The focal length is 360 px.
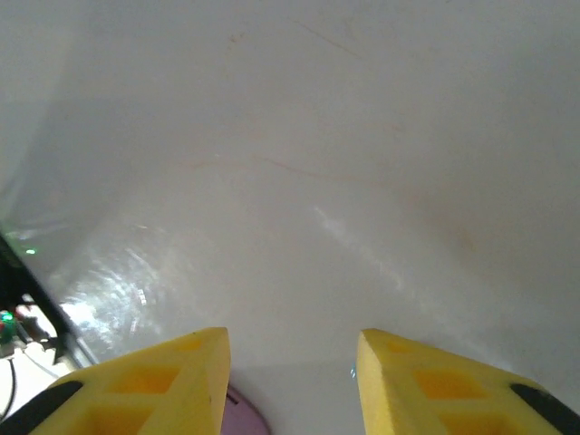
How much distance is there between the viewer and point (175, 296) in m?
0.202

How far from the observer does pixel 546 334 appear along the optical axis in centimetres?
10.1

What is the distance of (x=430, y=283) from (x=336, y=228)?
0.119 feet

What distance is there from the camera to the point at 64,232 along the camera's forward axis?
0.262 m

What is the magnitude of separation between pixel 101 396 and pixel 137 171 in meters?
0.149

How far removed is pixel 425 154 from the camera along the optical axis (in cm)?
10.5

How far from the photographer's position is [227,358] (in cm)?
9.1

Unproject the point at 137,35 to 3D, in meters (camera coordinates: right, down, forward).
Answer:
(-0.068, -0.082, 0.159)

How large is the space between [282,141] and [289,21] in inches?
1.57

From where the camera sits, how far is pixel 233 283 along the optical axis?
171 millimetres

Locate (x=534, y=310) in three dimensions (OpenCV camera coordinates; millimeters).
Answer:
(70, 27, 101)

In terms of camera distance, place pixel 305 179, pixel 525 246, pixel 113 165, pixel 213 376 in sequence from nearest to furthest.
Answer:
pixel 213 376
pixel 525 246
pixel 305 179
pixel 113 165

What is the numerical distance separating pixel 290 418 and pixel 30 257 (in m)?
0.281

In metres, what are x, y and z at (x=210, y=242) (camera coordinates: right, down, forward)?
(-0.037, 0.012, 0.171)

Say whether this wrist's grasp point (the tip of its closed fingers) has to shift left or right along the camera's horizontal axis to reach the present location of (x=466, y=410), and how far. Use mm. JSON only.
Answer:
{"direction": "right", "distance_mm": 27}

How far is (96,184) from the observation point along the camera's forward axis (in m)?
0.216

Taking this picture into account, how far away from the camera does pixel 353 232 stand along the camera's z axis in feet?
0.414

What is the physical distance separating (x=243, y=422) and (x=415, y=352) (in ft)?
0.455

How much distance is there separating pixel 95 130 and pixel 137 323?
0.127 metres

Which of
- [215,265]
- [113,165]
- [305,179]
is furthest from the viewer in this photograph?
[113,165]

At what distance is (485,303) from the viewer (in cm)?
10.8

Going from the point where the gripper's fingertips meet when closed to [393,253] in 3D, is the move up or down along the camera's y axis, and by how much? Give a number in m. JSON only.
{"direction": "up", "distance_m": 0.022}

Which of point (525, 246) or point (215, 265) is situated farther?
point (215, 265)

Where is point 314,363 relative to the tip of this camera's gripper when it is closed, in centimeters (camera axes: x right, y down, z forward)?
(1.0, 3.1, 6.2)

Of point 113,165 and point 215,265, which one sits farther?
point 113,165

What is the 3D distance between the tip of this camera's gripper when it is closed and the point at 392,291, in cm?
4.7
